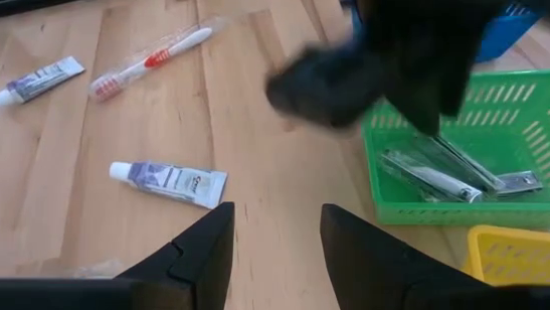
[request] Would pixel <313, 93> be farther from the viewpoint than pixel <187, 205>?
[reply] No.
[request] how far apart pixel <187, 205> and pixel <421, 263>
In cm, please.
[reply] 23.3 centimeters.
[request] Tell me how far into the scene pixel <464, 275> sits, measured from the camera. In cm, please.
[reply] 6.4 centimeters.
